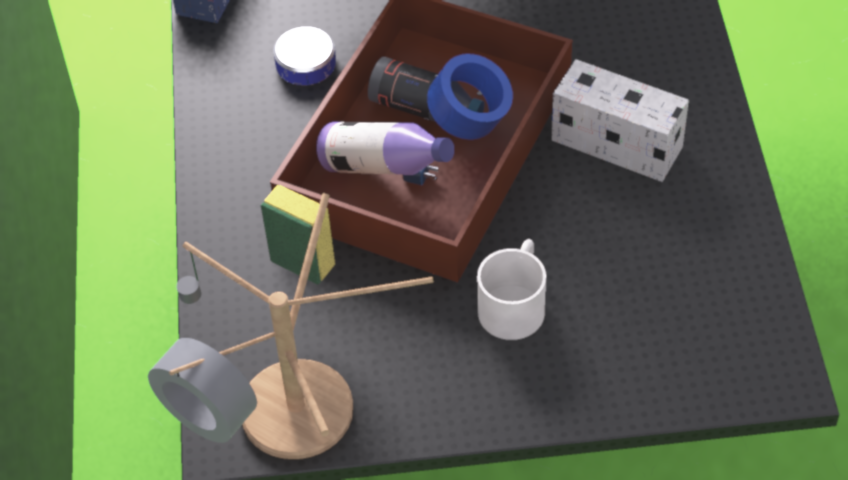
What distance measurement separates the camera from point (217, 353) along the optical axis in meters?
1.903

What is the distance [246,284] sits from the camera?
76.21 inches

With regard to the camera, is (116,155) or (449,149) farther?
(116,155)

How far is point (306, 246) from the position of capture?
81.07 inches

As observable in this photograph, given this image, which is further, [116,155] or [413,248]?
[116,155]

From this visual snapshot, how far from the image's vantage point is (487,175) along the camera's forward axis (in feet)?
7.582

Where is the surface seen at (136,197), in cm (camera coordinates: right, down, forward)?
(-51.4, -7.6, 313.3)

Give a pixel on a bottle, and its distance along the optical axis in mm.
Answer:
(411,88), 2333 mm

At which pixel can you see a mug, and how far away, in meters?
(511, 292), 2.193 meters

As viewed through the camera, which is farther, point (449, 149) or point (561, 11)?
point (561, 11)

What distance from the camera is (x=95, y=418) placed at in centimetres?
285.3

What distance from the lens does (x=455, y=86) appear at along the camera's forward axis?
2332mm

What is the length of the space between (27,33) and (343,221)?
83.9 centimetres

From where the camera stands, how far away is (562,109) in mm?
2289

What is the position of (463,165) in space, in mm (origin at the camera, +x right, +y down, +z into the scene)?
(52, -99, 2323)

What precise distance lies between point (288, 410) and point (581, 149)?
549 millimetres

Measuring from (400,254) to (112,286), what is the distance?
3.098ft

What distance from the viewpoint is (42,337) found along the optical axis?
104.42 inches

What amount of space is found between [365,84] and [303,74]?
3.41 inches
